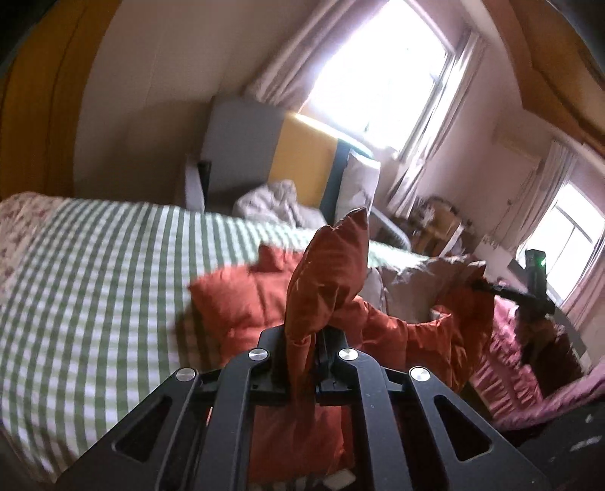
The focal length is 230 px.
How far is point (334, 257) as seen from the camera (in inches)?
3.94

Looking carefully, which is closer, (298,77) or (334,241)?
(334,241)

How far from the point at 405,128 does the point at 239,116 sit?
1.496 m

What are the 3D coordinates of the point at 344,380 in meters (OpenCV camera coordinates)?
(0.015, 0.046, 0.071)

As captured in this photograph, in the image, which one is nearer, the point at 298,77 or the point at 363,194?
the point at 298,77

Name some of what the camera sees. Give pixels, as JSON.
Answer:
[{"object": "green-checked bed", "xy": [94, 272]}]

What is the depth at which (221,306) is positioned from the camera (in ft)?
0.917

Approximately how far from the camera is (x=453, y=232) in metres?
2.125

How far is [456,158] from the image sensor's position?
2.004 metres

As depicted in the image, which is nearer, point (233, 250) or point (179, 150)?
point (233, 250)

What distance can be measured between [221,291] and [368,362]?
260 mm

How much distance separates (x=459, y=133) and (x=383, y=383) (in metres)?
2.664

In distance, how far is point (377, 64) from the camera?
123.7 centimetres

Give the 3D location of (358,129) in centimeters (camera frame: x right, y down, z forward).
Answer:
(42.1, -91.3, 154.3)

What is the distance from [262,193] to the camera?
39.65 inches

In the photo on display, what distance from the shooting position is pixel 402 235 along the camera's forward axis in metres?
1.339

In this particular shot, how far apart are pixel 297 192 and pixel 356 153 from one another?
17.13 inches

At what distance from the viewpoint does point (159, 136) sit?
91.1cm
